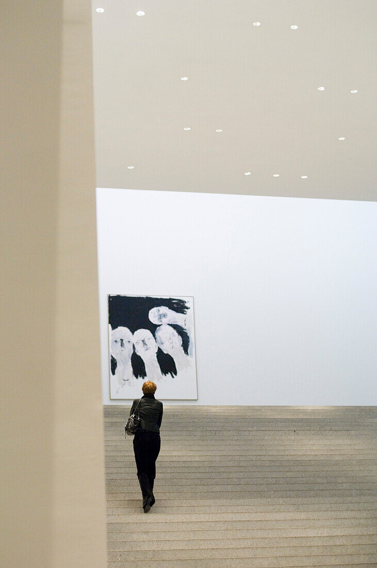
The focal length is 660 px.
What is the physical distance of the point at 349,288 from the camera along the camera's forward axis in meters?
17.2

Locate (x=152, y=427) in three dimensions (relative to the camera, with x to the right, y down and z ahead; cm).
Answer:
(-49, 198, 903)

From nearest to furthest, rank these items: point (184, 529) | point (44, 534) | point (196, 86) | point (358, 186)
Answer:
point (44, 534), point (184, 529), point (196, 86), point (358, 186)

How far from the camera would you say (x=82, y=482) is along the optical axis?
1.78 meters

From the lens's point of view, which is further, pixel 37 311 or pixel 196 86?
pixel 196 86

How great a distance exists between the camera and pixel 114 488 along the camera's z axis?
1051 cm

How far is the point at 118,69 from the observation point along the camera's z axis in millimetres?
10297

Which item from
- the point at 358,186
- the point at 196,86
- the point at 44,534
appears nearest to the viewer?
the point at 44,534

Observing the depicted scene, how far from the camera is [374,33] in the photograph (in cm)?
951

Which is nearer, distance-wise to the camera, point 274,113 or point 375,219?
point 274,113

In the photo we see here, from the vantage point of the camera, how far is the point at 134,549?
8172 millimetres

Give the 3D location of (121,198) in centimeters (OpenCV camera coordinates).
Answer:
(-165, -211, 1620)

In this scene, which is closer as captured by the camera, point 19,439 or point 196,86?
point 19,439

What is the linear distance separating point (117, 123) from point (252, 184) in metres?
4.38

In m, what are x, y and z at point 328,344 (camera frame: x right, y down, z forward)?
(3.59, 1.54, 16.77)

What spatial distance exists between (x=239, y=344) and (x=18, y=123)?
1443 centimetres

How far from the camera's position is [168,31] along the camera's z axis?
9312mm

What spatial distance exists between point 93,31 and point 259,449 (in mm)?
8394

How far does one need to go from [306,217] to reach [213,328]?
3.99 m

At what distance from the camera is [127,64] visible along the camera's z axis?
33.3 ft

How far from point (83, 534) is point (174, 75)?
31.5 feet

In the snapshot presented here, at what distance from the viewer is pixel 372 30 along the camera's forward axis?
9.45m

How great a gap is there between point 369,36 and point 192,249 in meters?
7.74
